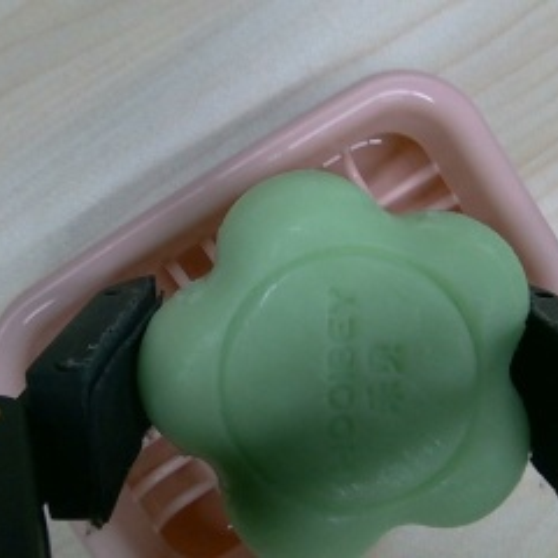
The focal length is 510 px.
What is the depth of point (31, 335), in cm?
10.7
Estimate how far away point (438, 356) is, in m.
0.07
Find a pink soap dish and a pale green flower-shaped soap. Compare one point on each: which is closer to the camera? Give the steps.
Pink soap dish: at (398, 133), depth ≈ 12.6 cm
Pale green flower-shaped soap: at (326, 354), depth ≈ 7.2 cm
Compare the depths: 7.2 < 12.6
Closer: pale green flower-shaped soap
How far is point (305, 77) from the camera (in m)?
0.14
